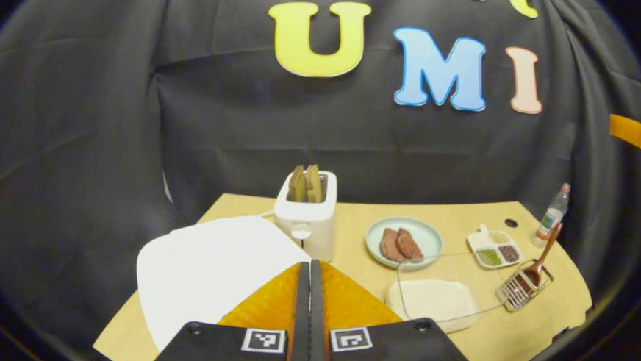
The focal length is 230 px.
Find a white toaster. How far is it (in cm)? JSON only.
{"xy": [306, 209], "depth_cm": 51.3}
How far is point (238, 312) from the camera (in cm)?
8.3
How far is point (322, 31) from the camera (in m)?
0.718
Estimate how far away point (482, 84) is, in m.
0.659
